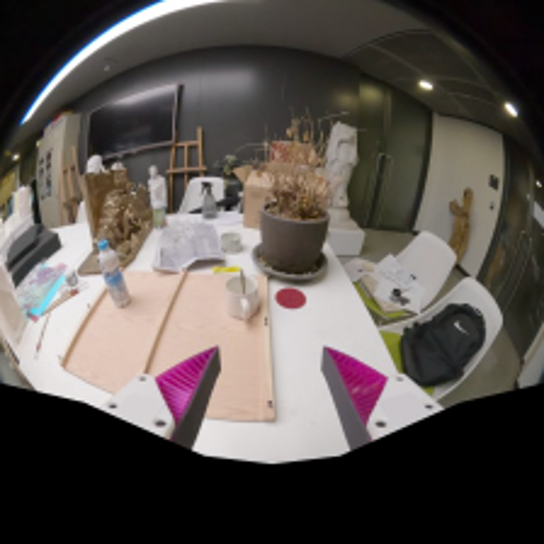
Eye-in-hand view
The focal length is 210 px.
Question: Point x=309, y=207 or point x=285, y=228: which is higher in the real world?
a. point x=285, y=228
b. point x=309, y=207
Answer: b

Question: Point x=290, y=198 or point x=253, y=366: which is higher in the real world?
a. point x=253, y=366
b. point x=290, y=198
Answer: b

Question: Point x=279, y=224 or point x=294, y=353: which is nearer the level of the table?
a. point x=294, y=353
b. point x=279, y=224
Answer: a

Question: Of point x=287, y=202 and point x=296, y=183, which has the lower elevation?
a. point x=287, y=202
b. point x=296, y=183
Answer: a

